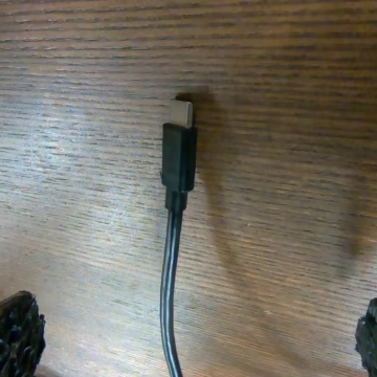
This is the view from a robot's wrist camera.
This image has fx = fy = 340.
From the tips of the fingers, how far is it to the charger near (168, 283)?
My estimate: 0.022 m.

